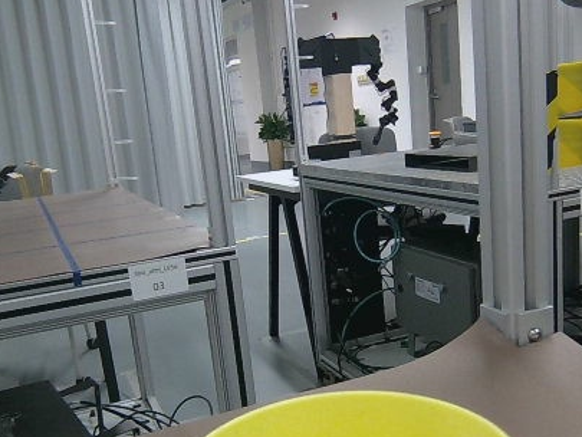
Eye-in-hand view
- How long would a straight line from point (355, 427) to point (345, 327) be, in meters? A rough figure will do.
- Around 2.30 meters
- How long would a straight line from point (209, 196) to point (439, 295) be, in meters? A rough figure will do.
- Around 1.25 meters
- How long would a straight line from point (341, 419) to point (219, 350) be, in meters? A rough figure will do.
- Around 0.85 meters
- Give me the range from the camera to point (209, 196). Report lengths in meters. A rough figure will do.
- Around 0.97 meters
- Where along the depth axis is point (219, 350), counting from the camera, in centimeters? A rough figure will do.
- Around 101 centimeters
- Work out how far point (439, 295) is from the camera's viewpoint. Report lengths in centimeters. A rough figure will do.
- Around 205 centimeters
